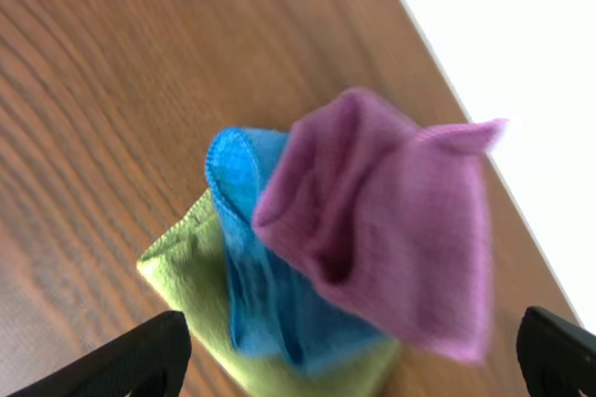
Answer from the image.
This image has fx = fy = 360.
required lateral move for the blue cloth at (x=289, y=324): left
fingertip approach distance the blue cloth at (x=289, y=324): 6 cm
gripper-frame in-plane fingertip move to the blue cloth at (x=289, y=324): 3 cm left, 6 cm down
